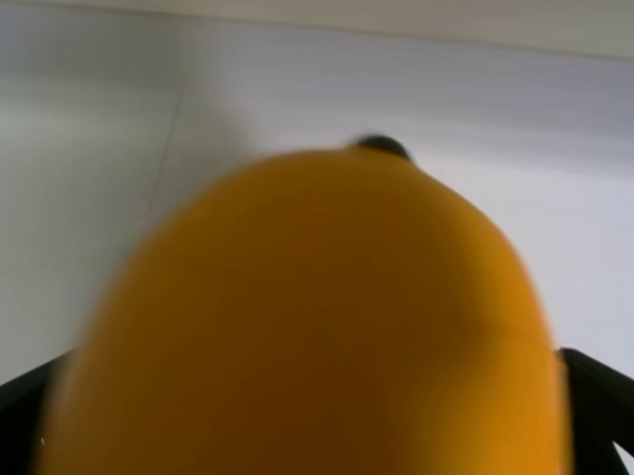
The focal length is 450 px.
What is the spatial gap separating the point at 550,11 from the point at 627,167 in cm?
7.4

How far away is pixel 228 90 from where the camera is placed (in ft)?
0.675

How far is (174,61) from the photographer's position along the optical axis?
0.696 feet

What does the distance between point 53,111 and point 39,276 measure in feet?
0.264

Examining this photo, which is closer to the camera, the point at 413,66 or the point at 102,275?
the point at 102,275

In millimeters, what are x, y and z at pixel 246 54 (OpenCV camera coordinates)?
(-34, -87, 212)

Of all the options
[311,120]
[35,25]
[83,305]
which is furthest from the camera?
[35,25]

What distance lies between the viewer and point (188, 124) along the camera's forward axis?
200 millimetres

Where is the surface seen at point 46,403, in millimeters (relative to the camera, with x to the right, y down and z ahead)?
(-47, 29, 75)

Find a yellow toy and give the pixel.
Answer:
[312,321]

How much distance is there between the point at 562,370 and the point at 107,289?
0.514ft

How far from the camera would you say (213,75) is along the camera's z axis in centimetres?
20.9

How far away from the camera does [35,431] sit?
7.2cm

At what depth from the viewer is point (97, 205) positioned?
0.187m

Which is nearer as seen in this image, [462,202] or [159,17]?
[462,202]

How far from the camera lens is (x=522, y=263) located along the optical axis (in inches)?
6.93

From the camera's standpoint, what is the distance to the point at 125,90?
0.207 m

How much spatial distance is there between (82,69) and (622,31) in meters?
0.246
